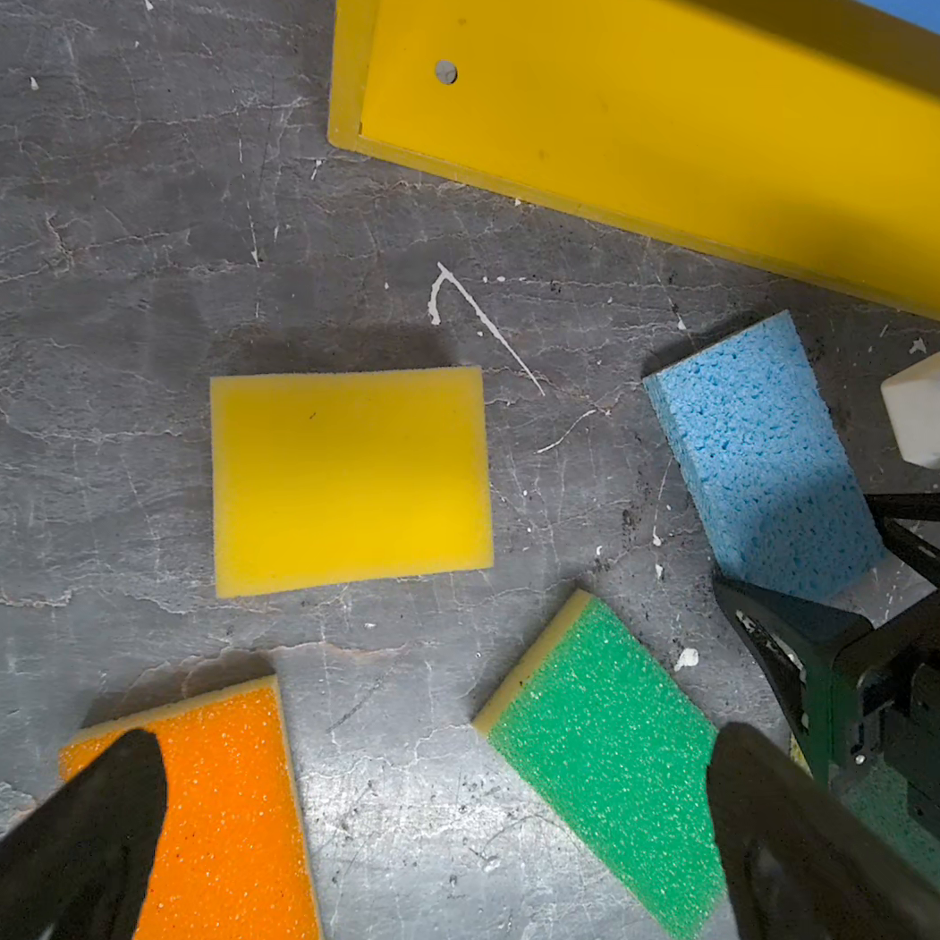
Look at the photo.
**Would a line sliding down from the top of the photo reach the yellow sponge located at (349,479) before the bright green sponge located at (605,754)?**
Yes.

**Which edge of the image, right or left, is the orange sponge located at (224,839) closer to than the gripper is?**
Left.

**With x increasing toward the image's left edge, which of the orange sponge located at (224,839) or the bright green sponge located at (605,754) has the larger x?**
The orange sponge.

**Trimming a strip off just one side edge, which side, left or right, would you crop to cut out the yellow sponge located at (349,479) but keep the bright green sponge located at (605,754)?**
Left.

